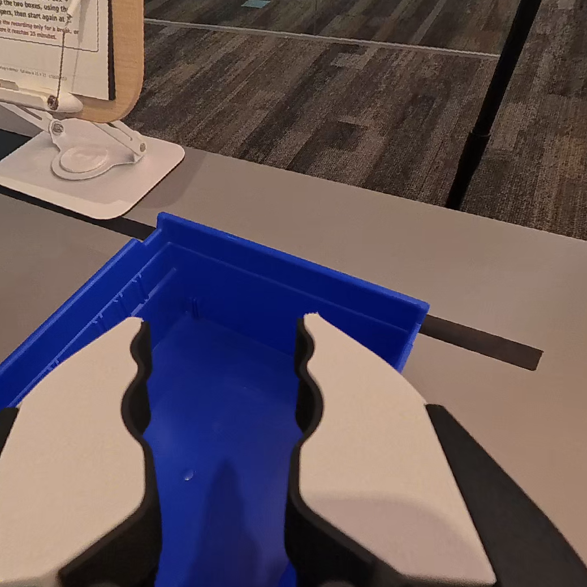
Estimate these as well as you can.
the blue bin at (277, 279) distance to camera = 13.4 inches
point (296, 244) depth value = 19.3 inches
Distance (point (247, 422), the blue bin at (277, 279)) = 4.5 inches
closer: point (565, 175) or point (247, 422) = point (247, 422)
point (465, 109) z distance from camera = 86.1 inches
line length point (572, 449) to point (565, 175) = 68.8 inches
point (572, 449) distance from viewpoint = 13.8 inches
